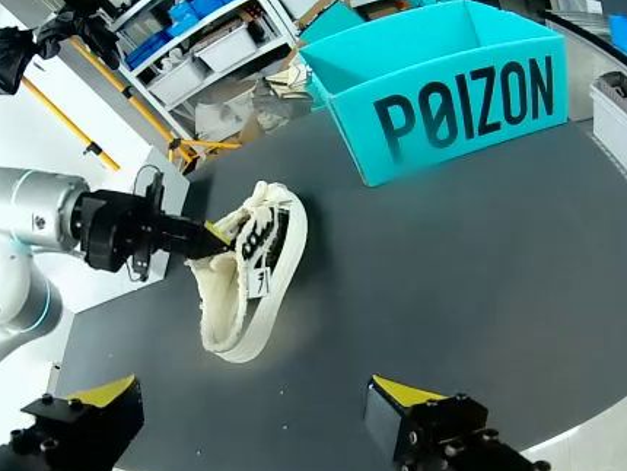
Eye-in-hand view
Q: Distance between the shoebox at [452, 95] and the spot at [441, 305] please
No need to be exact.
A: 26 centimetres
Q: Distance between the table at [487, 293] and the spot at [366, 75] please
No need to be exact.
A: 49 centimetres
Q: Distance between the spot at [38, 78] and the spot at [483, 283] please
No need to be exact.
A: 255 centimetres
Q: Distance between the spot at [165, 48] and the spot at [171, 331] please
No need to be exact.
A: 216 centimetres
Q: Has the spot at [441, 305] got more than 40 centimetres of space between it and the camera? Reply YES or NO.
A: NO
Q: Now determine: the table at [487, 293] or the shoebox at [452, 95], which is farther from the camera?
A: the shoebox
